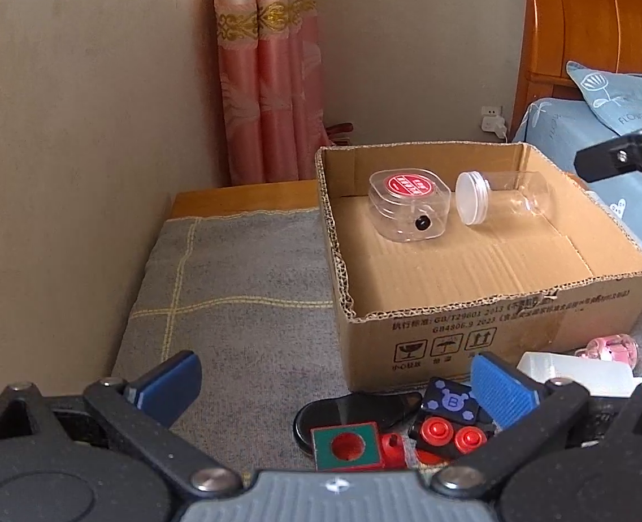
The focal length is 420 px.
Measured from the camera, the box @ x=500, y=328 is 25 centimetres away.
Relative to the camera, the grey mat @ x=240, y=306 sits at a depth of 35 centimetres.
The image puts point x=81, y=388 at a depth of 26 centimetres.
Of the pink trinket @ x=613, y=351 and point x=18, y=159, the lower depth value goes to point x=18, y=159.
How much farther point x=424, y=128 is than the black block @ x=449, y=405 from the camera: 121 centimetres.
